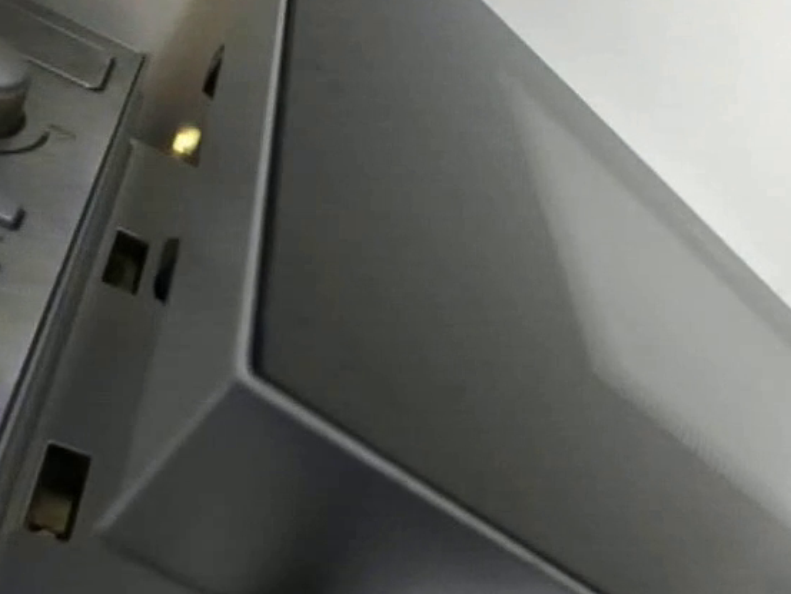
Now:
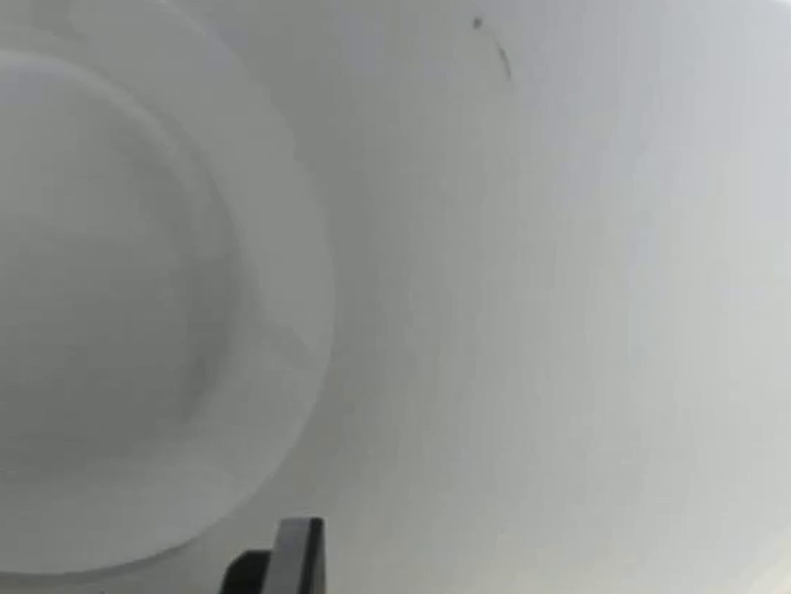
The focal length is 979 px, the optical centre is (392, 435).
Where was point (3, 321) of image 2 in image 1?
out of view
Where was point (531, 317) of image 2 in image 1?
out of view
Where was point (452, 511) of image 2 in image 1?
out of view
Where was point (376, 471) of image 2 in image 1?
out of view
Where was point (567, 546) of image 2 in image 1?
out of view
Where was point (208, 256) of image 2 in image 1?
out of view
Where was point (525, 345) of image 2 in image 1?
out of view
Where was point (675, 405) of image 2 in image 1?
out of view
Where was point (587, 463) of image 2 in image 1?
out of view
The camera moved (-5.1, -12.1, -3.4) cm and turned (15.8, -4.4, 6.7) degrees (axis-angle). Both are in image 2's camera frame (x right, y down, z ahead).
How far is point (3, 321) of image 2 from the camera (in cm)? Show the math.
Same point in image 1: out of view, so can't triangulate
Estimated depth ≈ 29.9 cm
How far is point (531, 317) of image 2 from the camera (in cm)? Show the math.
Same point in image 1: out of view, so can't triangulate
Estimated depth ≈ 31.2 cm
